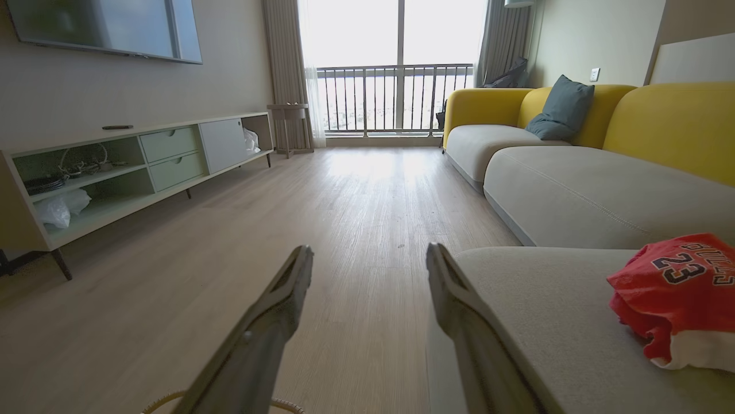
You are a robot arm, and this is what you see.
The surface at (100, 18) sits 134 cm from the camera.
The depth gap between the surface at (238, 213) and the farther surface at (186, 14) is 26 cm.
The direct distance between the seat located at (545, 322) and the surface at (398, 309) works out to 59 cm.
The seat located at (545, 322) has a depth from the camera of 33 cm.
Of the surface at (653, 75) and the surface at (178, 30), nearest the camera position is the surface at (653, 75).
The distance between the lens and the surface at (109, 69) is 148 cm.
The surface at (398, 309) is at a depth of 88 cm.
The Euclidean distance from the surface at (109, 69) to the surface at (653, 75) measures 285 cm.
